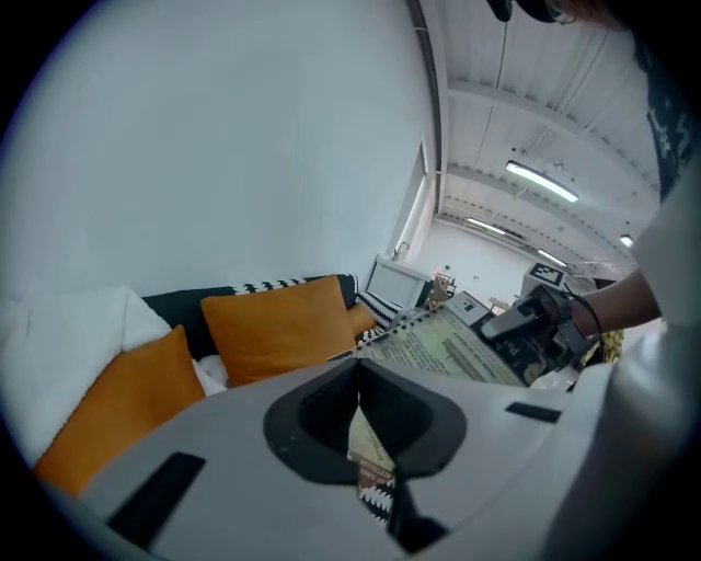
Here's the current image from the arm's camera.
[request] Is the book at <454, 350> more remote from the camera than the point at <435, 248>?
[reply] No.
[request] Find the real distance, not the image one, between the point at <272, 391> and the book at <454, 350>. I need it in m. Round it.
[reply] 0.21 m.
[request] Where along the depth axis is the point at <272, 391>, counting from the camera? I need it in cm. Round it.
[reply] 7 cm.
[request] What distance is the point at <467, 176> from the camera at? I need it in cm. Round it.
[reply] 249 cm.
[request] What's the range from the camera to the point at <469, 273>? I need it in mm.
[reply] 4764 mm.
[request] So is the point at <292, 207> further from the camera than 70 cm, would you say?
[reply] No.
